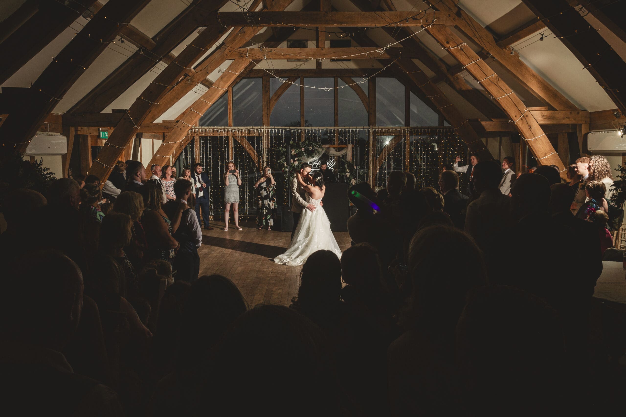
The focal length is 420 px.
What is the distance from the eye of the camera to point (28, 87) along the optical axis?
20.2 ft

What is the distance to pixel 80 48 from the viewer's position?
16.0 feet

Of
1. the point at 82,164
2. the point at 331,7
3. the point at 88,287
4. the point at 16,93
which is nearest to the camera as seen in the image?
the point at 88,287

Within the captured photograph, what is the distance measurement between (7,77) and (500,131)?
8117mm

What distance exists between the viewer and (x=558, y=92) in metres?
7.25

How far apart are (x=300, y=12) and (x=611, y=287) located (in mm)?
5536

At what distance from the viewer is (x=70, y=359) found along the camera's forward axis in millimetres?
1303

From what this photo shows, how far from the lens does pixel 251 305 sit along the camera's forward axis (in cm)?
394

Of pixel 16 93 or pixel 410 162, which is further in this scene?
pixel 410 162

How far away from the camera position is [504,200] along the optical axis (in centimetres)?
267

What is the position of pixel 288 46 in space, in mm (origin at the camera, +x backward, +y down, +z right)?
(-10648, -4085, -625)

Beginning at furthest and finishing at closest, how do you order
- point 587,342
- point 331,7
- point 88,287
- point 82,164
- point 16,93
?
point 331,7, point 82,164, point 16,93, point 587,342, point 88,287

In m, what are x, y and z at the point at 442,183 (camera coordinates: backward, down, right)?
(-3.71, -0.22, 1.14)

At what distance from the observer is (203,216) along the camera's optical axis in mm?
8492

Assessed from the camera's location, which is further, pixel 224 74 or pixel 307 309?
pixel 224 74

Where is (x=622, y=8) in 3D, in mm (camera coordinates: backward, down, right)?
(-3689, -1749, 2704)

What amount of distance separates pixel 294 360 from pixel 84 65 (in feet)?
17.8

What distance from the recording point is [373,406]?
153 cm

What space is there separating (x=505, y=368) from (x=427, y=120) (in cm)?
1102

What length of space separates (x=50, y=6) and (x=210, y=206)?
6.31m

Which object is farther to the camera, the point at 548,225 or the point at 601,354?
the point at 601,354

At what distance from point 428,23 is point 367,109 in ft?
15.6

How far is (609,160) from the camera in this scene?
725 centimetres
